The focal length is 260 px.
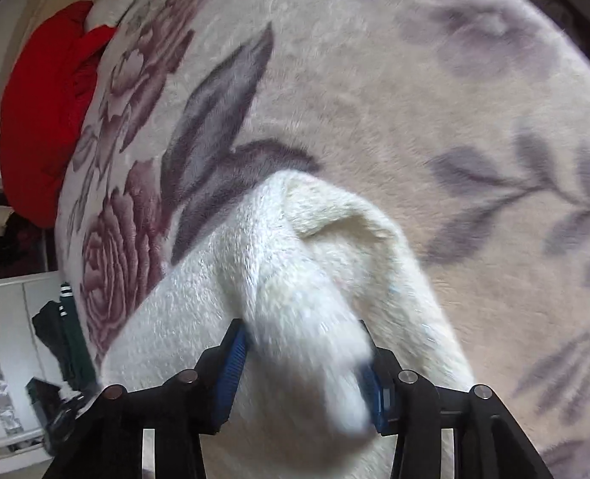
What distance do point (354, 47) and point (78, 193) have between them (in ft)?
2.488

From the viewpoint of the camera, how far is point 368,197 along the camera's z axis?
0.174 m

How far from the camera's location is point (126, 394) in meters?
0.062

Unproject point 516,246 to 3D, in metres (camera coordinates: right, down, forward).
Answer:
(0.139, 0.002, 0.123)

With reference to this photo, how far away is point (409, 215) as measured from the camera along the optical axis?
0.526 ft

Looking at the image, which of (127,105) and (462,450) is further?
(127,105)

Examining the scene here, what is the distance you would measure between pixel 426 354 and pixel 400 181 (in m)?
0.110

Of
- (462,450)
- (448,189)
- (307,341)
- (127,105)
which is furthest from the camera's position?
(127,105)

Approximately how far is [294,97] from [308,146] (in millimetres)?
51

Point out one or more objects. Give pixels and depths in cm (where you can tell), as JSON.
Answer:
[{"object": "blanket", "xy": [384, 77], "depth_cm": 16.4}, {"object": "garment", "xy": [299, 247]}]

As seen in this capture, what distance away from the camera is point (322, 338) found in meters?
0.103

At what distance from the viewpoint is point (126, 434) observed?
0.048 metres

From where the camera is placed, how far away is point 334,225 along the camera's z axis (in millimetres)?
165

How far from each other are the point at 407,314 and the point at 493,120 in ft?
0.471

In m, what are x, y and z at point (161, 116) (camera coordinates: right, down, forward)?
(-0.188, -0.177, 0.310)

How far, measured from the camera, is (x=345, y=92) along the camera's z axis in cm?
18.0

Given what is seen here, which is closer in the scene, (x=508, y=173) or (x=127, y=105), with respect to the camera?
(x=508, y=173)

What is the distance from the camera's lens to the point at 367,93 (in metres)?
0.172
